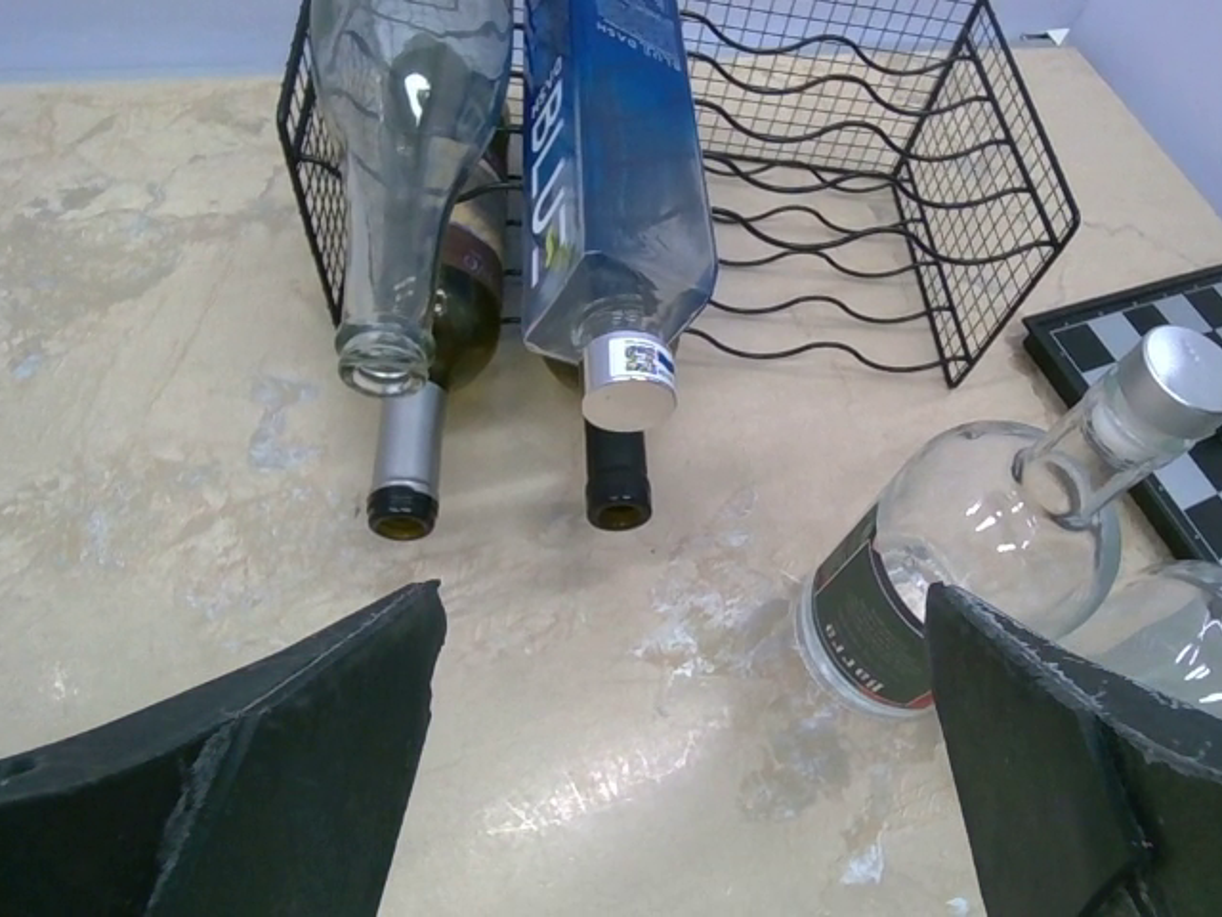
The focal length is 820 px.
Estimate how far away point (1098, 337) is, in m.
0.566
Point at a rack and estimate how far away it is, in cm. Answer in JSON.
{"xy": [867, 123], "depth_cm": 61.6}
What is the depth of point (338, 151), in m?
0.316
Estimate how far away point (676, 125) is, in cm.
34.0
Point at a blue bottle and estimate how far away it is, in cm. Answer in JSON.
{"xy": [621, 266], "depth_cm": 29.0}
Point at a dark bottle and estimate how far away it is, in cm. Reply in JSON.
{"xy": [463, 310], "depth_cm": 38.7}
